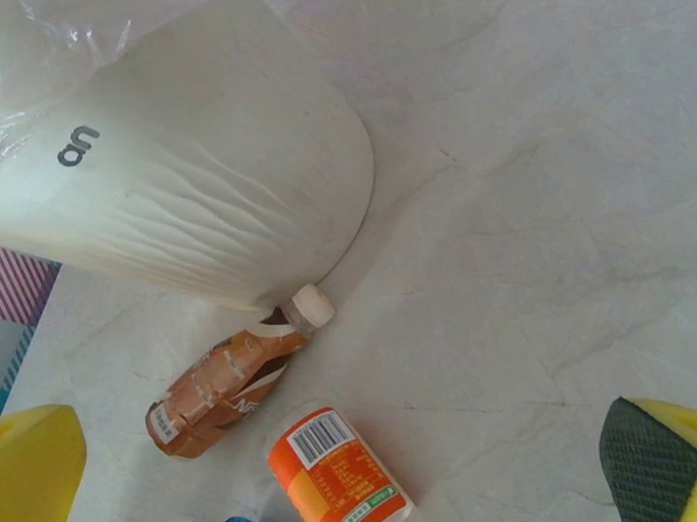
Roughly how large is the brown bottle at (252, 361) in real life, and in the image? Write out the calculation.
Actual size ≈ 16.4 cm
Opposite edges: (156, 445), (325, 298)
Apparent size = √((325 - 156)² + (445 - 298)²) = 224 px
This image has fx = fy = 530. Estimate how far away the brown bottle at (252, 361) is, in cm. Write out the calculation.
Distance from the camera = focal length × actual size / apparent size = 530 × 16.4 / 224 = 38.8 cm
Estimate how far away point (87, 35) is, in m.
0.202
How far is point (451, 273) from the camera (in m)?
0.371
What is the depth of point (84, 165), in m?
0.248
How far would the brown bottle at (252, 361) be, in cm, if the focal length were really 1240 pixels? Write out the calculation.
Distance from the camera = focal length × actual size / apparent size = 1240 × 16.4 / 224 = 90.8 cm
